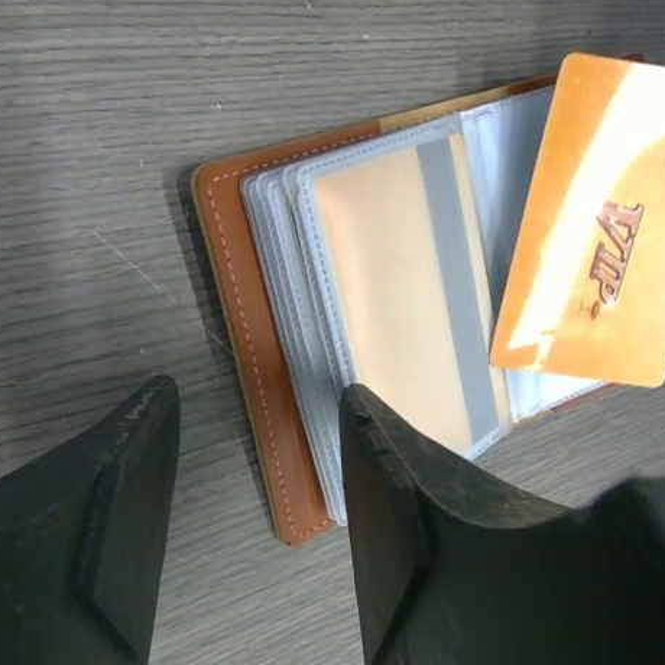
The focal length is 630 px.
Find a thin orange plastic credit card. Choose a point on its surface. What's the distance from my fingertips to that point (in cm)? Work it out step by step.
Where the fingertips would meet: pixel (256, 397), depth ≈ 14.9 cm
Thin orange plastic credit card: pixel (618, 230), depth ≈ 16.9 cm
Ahead = object depth − fingertip depth = 16.9 − 14.9 = 2.0 cm
Right of the fingertips ≈ 9.8 cm
Down from the fingertips ≈ -4.3 cm
Straight-line distance = √(ahead² + right² + down²) = √(2.0² + 9.8² + (-4.3)²) = 10.9 cm
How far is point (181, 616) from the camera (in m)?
0.161
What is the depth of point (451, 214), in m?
0.164
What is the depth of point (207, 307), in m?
0.153
